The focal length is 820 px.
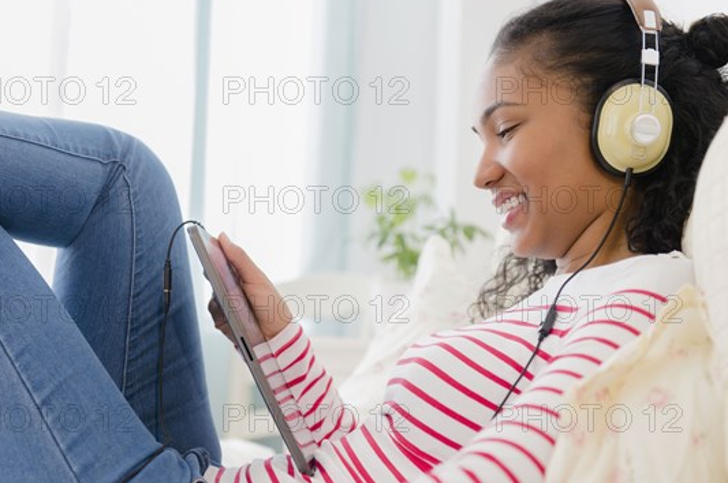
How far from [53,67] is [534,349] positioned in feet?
5.33

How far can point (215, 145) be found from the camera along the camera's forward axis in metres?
2.30

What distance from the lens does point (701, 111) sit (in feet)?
2.96

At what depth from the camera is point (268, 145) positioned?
7.81 feet

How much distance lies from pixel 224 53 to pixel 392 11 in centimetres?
65

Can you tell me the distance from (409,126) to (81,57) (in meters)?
1.07

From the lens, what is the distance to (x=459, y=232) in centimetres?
245

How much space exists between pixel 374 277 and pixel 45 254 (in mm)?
969

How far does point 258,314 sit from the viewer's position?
37.7 inches

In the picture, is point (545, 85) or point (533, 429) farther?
point (545, 85)

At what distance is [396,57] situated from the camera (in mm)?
2662

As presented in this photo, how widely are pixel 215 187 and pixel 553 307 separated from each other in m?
1.58

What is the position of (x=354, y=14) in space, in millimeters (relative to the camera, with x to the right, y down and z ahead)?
(-30, -705, 2554)

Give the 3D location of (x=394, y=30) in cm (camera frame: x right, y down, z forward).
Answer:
(10, -68, 266)

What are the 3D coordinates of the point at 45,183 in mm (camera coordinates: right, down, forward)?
(-338, -62, 872)

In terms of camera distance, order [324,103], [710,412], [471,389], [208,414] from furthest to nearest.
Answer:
1. [324,103]
2. [208,414]
3. [471,389]
4. [710,412]

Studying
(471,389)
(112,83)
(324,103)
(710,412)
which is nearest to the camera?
(710,412)

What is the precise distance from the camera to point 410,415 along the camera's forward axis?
0.84 m

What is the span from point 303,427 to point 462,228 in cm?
137

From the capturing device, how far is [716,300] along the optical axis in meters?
0.63

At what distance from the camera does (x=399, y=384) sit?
869mm

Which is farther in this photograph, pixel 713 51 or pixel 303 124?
pixel 303 124
